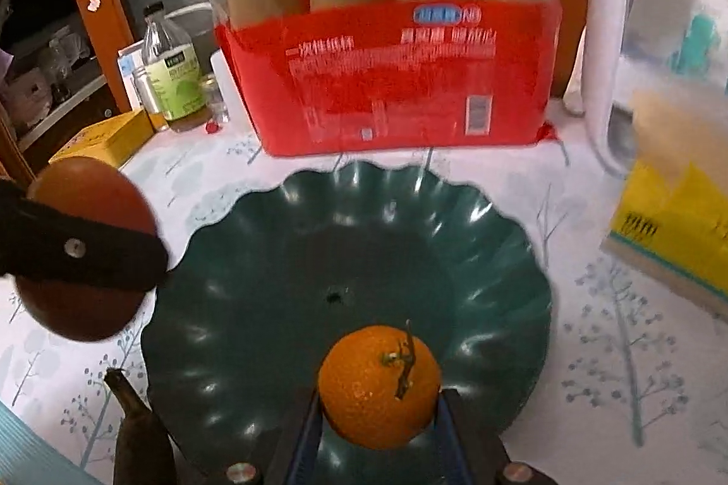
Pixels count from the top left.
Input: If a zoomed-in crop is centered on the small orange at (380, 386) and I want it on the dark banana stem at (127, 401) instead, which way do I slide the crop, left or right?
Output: left
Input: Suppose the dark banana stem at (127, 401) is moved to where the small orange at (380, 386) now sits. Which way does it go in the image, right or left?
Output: right
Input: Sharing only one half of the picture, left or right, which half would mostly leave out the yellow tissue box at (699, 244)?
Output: left
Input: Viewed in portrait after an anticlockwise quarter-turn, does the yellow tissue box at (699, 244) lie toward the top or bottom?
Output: top
